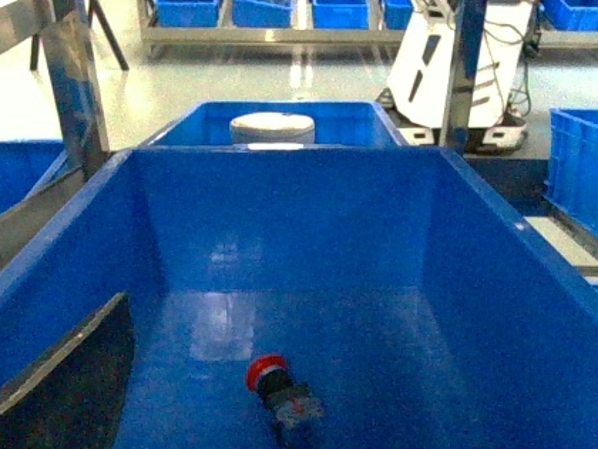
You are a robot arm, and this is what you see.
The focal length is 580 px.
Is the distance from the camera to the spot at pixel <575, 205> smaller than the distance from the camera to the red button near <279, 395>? No.
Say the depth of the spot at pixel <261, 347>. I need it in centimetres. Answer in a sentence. Seen from the camera, the spot at pixel <261, 347> lies at a depth of 56.6 cm.
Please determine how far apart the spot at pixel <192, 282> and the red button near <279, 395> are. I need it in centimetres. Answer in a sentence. The distance from the spot at pixel <192, 282> to the red button near <279, 395> is 24.0 cm.
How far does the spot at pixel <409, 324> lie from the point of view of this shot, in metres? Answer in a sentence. The camera sees the spot at pixel <409, 324> at a depth of 0.598 m.
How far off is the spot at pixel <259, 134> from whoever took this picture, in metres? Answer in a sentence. Relative to the camera, the spot at pixel <259, 134> sits at a depth of 0.912 m.
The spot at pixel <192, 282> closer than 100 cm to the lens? Yes.
